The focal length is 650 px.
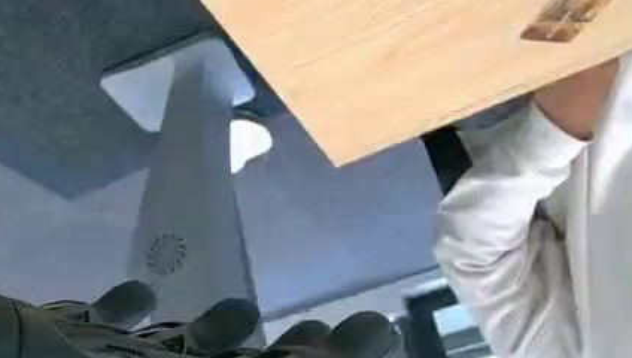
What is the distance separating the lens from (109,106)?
5.206ft

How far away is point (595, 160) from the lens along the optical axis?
91.3 centimetres

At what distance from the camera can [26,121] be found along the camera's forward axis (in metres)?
1.539

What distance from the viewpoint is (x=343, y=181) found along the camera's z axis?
90.75 inches

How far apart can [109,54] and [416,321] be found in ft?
8.210

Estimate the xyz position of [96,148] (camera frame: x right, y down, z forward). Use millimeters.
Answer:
(-610, -84, 1721)

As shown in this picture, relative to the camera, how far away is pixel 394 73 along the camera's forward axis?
546 millimetres

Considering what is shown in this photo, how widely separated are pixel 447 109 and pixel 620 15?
0.505 ft

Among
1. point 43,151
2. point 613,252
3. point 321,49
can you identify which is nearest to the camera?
point 321,49

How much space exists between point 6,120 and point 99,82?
0.859 feet

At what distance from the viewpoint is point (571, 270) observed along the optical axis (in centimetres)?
93.6

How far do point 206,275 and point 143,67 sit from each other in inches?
20.77

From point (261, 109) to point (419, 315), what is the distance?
2.036 meters

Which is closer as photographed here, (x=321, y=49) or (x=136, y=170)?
(x=321, y=49)

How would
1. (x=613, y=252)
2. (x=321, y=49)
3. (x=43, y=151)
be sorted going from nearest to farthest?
(x=321, y=49), (x=613, y=252), (x=43, y=151)

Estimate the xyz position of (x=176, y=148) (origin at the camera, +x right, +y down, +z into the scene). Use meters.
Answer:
(-0.304, -0.066, 1.372)

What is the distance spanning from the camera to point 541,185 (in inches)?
34.43

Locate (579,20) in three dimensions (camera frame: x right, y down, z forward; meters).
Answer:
(0.208, -0.128, 0.549)

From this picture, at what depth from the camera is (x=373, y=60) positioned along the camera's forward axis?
522 millimetres

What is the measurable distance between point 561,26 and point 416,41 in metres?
0.125

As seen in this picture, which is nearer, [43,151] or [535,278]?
[535,278]

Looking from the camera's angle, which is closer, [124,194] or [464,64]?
[464,64]

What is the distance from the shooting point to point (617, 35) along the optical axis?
58.6 centimetres
